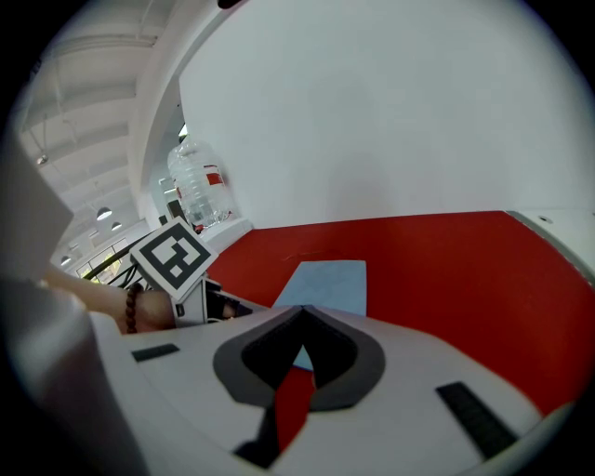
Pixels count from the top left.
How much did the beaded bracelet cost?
The photo doesn't show what the bracelet cost, so I can't tell.
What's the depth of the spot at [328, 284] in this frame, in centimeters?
24.4 cm
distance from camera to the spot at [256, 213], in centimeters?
70.1 cm
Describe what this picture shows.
A wide-angle view past a gripper shows a flat light blue item on a red surface with white walls around it, while a person's arm with a beaded bracelet, a square black-and-white marker and a large clear plastic bottle are on the left.
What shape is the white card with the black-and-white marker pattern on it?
Square
